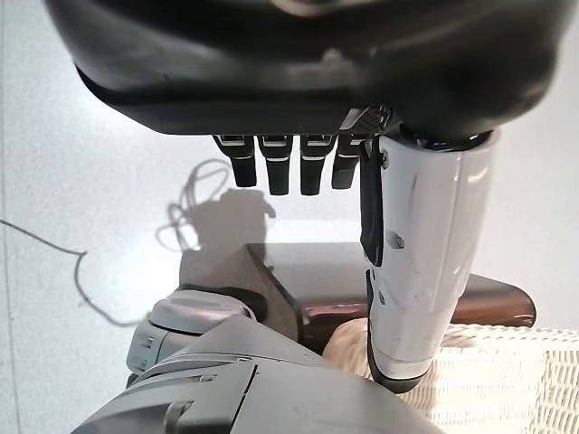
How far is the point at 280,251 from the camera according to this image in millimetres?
555

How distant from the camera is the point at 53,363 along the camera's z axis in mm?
467

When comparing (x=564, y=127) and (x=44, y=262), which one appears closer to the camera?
(x=44, y=262)

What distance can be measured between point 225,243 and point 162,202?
129 mm

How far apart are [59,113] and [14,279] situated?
0.899 ft

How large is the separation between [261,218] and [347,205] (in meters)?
0.174

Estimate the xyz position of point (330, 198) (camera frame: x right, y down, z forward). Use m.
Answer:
(0.064, -0.028, 0.577)

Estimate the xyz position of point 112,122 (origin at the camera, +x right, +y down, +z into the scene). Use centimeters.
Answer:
(-31.0, -15.1, 49.2)

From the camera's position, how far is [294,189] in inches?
22.15

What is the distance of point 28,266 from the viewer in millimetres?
463

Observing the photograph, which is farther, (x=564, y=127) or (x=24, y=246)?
(x=564, y=127)

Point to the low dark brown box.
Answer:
(317, 288)

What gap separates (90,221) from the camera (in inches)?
19.03

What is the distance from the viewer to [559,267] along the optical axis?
2.149ft

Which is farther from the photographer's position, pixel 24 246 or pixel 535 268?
pixel 535 268

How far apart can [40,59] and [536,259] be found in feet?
3.325

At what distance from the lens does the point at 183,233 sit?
1.699ft

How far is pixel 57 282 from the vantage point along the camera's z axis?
1.546 feet
